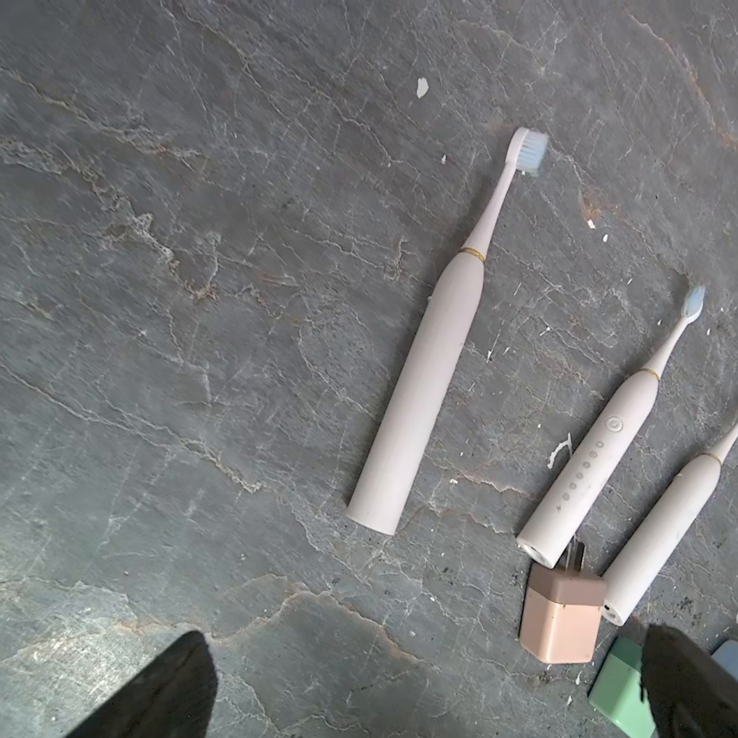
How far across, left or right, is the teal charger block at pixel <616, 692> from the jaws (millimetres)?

right: 116 millimetres

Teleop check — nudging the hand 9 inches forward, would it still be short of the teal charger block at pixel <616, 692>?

no

